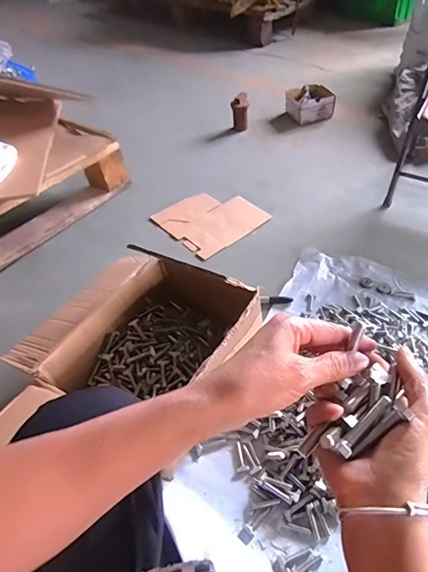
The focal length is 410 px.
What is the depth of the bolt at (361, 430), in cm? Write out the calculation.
Opposite edges: (388, 397), (339, 454)
True span: about 5.1 cm
Span in pixels = sqrt((388 - 339)^2 + (454 - 397)^2) = 75 px
Distance = focal length * true span / span in pixels = 410 * 5.1 / 75 = 27.9 cm
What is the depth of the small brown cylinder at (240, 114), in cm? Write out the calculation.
Opposite edges: (240, 91), (240, 132)
True span: about 15.5 cm
Span in pixels = 132 - 91 = 41 px
Distance = focal length * true span / span in pixels = 410 * 15.5 / 41 = 155.0 cm
